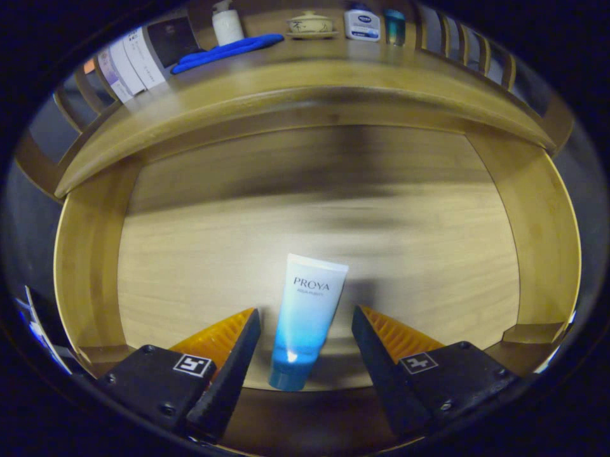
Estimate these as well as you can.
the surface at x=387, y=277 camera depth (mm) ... 134
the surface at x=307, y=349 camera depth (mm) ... 111
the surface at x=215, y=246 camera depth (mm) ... 156
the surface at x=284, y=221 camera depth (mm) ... 158
